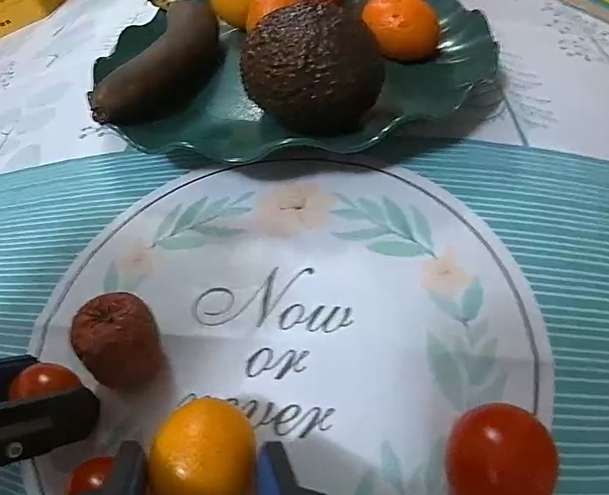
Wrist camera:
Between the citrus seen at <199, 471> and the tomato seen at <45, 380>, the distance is 7 cm.
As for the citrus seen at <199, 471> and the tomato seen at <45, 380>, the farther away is the tomato.
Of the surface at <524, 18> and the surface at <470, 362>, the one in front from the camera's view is the surface at <470, 362>.
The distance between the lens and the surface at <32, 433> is 10 cm.
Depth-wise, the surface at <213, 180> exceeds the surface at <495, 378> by 7 cm.
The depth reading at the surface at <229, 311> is 16 cm.
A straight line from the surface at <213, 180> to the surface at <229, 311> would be 7 cm long.
